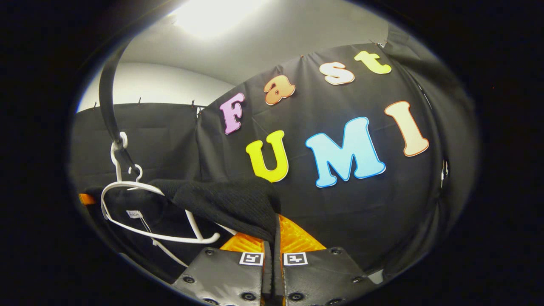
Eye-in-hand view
I need to know: is point [188, 94] over 400 centimetres from the camera?
=> nope
Find the depth of point [372, 233]. A rough figure will do. Tell me briefly.
=> Roughly 40 centimetres.
Judging from the image, how far is point [188, 94] from point [372, 233]? A rough figure will do. Tell me briefly.
=> My estimate is 293 centimetres.
How much more distant from the viewpoint is point [272, 58] than point [376, 151]? A rough figure will do. Tell me briefly.
=> Roughly 137 centimetres.
